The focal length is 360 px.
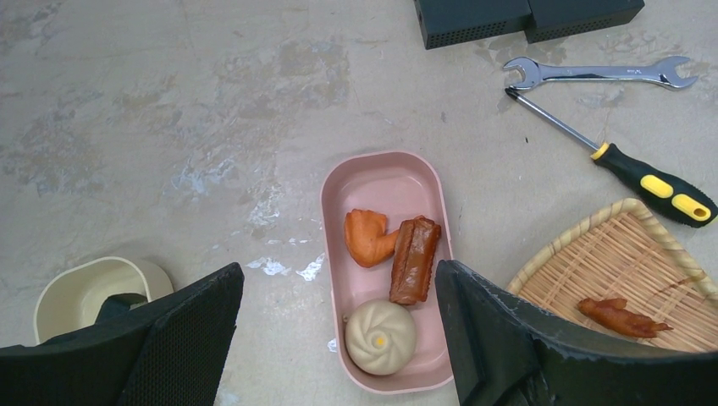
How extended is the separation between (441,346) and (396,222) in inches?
4.45

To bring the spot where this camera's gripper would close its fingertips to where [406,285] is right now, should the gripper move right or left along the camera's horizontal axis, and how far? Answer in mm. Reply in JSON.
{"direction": "right", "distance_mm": 42}

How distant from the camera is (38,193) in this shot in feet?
1.223

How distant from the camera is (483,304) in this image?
0.339ft

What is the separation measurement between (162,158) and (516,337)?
382mm

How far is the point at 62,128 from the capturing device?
0.386 m

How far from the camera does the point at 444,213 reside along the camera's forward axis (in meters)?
0.292

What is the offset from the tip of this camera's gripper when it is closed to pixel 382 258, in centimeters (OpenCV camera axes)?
(2.3, 2.0, 16.1)

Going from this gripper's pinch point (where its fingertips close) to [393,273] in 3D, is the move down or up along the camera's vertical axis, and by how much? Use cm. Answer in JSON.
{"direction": "down", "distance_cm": 3.2}

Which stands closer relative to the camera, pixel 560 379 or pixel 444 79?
pixel 560 379

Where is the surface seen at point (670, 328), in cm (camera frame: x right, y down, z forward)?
(23.7, 9.5, 28.0)

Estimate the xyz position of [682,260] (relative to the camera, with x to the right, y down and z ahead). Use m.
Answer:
(0.244, 0.041, 0.276)

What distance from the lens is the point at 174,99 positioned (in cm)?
38.1

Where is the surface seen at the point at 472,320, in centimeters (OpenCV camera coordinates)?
(3.4, 3.6, 11.5)

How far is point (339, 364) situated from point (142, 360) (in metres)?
0.261

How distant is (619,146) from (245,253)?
1.182 ft

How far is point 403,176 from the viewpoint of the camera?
338mm

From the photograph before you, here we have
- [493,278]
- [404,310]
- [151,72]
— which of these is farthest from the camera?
[151,72]

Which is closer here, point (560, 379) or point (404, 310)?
point (560, 379)

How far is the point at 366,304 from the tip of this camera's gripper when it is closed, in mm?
160

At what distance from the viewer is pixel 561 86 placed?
34.7 cm

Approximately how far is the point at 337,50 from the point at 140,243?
275mm

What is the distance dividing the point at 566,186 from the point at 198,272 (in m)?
0.351

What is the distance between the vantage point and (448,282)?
0.438 feet

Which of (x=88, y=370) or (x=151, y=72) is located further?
(x=151, y=72)

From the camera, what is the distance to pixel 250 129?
367mm

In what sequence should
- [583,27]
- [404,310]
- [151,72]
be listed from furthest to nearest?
[151,72] > [583,27] > [404,310]
